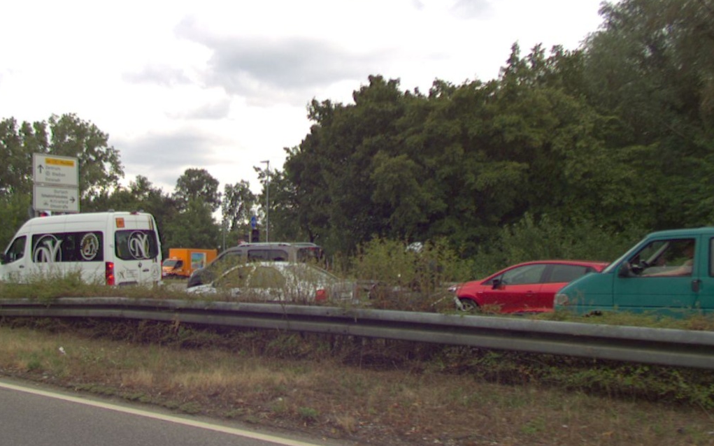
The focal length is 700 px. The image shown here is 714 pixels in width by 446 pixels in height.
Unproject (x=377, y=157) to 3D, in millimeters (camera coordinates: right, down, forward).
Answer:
(1065, -3758, 42357)

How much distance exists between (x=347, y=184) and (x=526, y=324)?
1257 inches

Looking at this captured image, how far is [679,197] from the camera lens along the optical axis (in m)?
33.9

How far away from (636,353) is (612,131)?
3292cm

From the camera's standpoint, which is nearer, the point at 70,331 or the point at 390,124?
the point at 70,331

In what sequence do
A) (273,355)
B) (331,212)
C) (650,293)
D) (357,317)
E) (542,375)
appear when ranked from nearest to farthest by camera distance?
(542,375)
(357,317)
(273,355)
(650,293)
(331,212)

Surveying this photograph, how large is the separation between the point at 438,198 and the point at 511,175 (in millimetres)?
3493

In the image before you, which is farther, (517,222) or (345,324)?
(517,222)

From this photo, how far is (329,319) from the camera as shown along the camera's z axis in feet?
26.2

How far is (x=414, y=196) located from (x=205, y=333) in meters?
24.3

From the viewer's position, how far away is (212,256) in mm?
9137

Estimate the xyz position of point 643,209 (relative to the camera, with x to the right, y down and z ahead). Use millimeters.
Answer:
(13824, -587, 37590)

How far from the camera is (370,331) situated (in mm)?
7756

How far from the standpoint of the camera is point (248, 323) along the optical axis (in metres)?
8.60

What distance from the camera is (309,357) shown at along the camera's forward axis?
8131 mm

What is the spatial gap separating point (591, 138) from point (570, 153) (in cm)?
351

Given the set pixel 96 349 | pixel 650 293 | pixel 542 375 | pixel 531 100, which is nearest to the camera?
pixel 542 375

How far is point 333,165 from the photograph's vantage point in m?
41.8

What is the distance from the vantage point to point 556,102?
36.2m

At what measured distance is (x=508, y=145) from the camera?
31.6 metres

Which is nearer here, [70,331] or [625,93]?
[70,331]

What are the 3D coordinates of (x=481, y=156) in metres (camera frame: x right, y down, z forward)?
(5.96, -3.15, 36.33)

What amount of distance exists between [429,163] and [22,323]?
24476 mm
